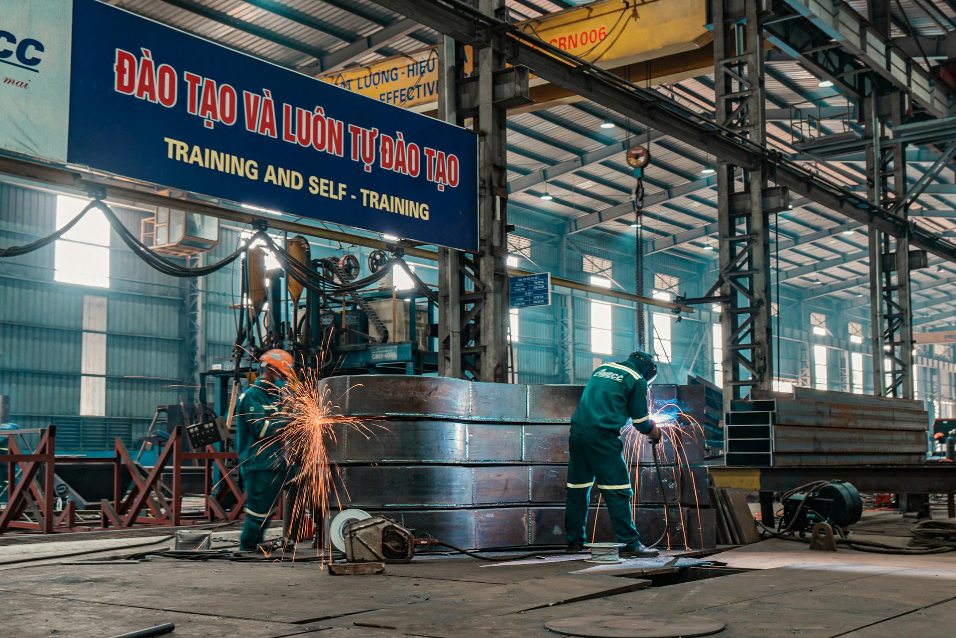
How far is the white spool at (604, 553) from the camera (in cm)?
668.0
